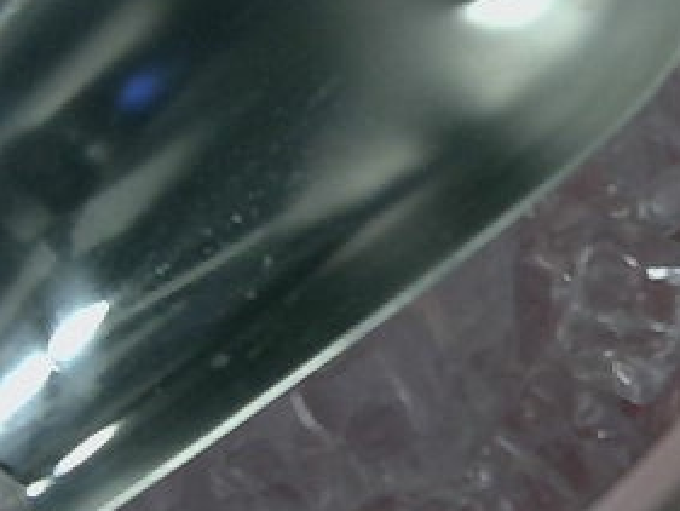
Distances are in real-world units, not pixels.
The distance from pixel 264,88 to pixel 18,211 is 0.04 meters.
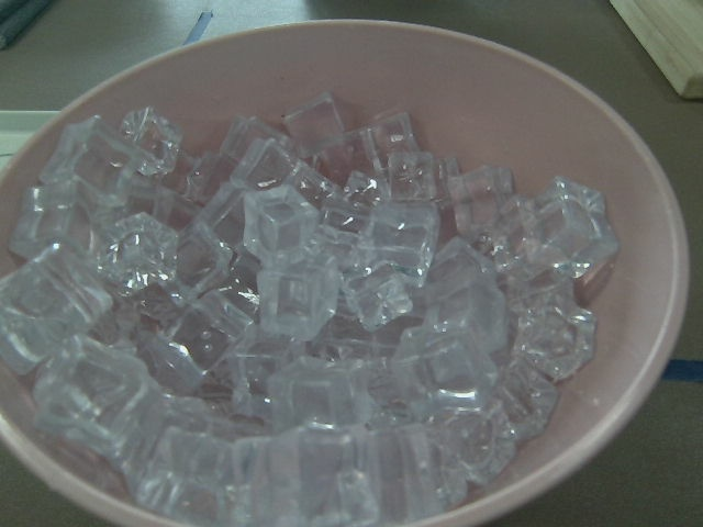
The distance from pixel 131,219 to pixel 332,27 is 0.11 meters.
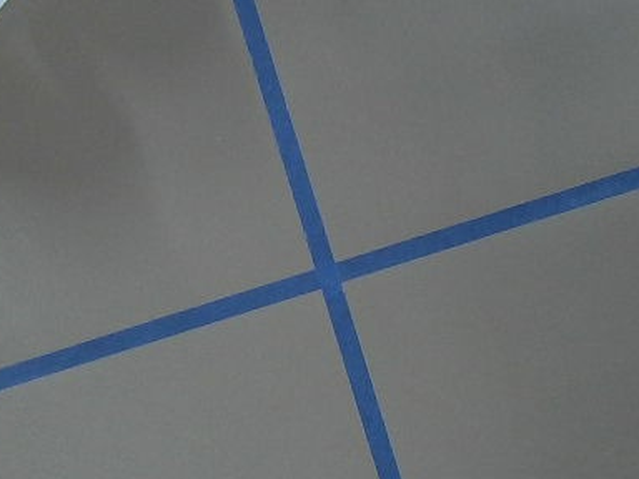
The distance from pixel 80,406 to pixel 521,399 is 0.21 meters.
